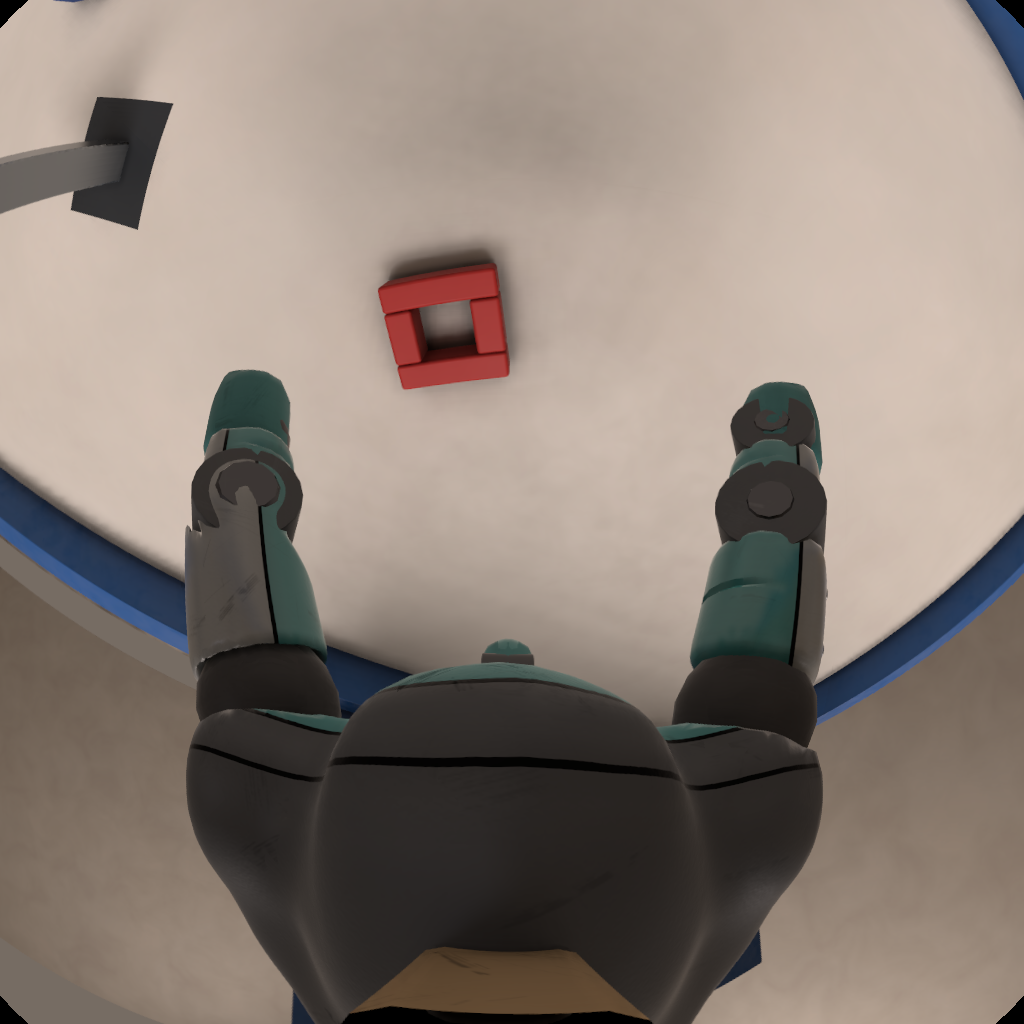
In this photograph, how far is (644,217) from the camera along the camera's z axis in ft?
0.570

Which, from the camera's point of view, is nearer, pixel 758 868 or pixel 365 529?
pixel 758 868

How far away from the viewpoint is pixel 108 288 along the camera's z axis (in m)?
0.172

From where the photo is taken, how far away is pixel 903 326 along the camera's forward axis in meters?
0.188

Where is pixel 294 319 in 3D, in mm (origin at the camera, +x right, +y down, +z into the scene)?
(-128, -113, 210)

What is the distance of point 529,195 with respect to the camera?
16.9 centimetres

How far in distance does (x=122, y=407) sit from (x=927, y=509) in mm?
773

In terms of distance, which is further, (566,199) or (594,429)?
(594,429)

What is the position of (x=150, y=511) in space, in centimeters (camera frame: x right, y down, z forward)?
(-35.8, -0.1, 31.4)

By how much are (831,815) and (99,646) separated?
588.4 cm

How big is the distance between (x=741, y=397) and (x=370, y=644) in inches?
16.99

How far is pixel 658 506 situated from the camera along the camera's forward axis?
0.304 meters

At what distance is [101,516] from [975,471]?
3.196ft

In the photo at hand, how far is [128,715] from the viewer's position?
2.398 metres

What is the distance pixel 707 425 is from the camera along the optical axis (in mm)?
256

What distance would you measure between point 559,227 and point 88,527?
1.918ft

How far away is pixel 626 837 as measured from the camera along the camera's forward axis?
25 millimetres

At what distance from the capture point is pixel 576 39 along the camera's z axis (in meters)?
0.109

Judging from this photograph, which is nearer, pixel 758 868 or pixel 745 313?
pixel 758 868

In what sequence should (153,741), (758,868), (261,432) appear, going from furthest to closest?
(153,741) → (261,432) → (758,868)

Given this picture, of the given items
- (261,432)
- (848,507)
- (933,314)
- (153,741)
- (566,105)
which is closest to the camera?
(261,432)

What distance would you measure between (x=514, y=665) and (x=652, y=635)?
0.431 metres

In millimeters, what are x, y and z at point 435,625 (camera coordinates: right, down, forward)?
(-77, 114, 412)
